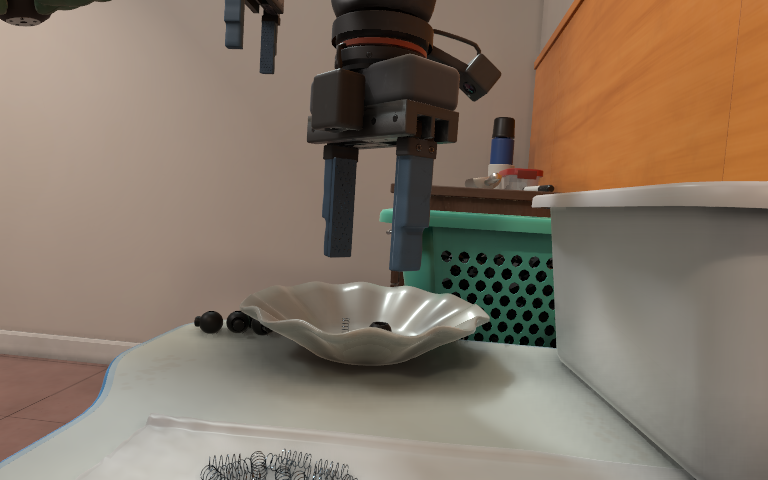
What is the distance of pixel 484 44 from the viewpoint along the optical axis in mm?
1855

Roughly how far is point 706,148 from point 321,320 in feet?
1.651

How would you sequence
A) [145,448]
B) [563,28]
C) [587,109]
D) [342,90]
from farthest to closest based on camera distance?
[563,28] > [587,109] > [342,90] > [145,448]

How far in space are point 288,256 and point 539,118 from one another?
1.059 metres

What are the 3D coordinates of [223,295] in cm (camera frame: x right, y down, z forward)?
(-64.7, 22.4, 202.8)

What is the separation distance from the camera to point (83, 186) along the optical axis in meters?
2.065

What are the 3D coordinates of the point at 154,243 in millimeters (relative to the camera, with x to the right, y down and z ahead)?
(-933, 14, 2047)

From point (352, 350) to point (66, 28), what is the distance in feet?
7.611

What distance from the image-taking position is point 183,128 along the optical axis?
200.3cm

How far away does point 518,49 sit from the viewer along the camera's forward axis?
1.843 m

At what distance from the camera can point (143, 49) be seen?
2.001m

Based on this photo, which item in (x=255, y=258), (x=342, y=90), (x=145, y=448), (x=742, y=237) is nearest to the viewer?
(x=742, y=237)

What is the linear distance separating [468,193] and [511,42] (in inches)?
39.84

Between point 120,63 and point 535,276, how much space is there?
2.039 metres

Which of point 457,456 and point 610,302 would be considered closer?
point 457,456

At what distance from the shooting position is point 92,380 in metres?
1.906

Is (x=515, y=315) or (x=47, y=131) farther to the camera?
(x=47, y=131)

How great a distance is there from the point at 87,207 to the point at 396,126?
2.152 m

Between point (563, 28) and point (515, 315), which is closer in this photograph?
point (515, 315)

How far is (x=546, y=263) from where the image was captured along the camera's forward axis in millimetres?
579

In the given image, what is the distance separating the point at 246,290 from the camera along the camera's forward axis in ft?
6.613

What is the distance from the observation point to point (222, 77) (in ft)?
6.471

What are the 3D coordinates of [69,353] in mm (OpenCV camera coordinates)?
(-1315, 474, 2104)
